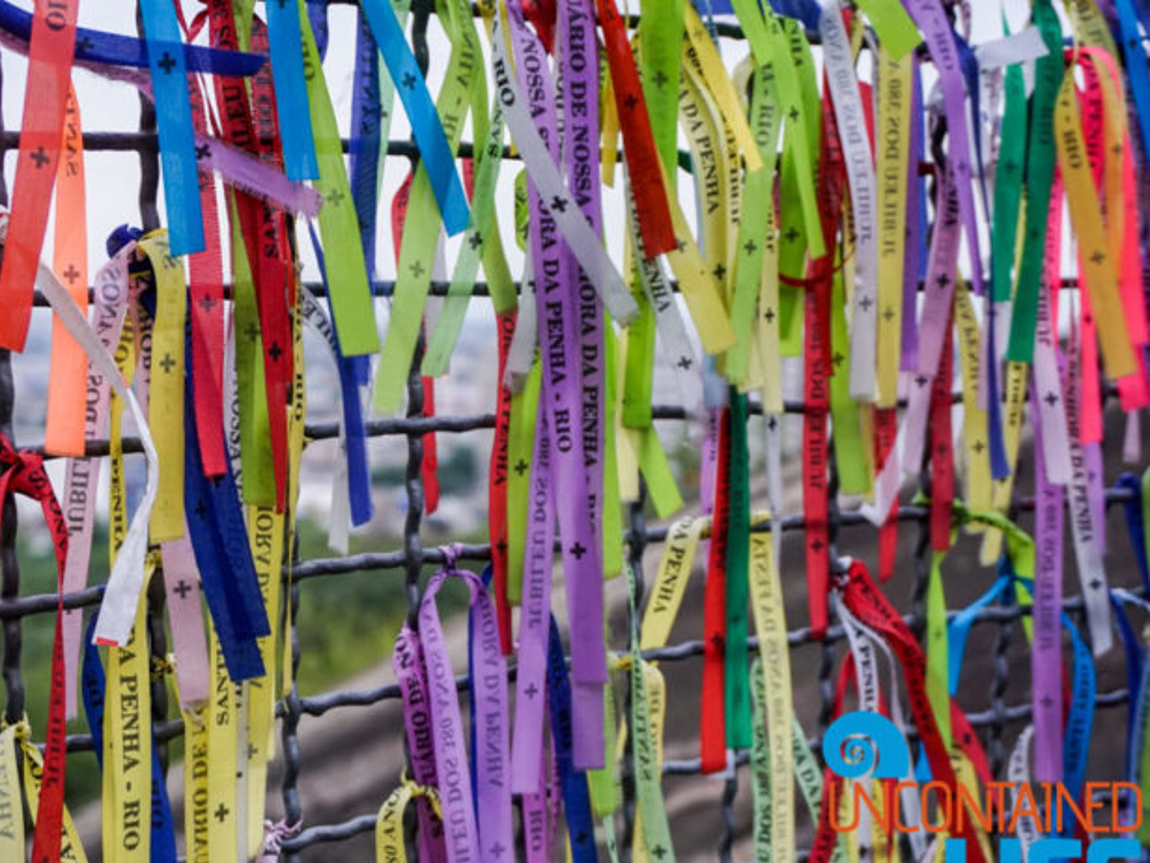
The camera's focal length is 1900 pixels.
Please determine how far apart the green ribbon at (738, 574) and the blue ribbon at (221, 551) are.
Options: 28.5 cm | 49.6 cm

28.5 cm

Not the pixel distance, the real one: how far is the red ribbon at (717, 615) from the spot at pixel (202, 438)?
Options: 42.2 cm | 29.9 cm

29.9 cm

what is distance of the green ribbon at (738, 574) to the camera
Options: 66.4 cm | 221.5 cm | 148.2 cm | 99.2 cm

99.2 cm

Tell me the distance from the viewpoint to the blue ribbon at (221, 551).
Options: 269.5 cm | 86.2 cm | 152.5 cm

86.2 cm

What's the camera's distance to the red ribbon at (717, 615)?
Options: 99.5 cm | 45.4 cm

99.5 cm

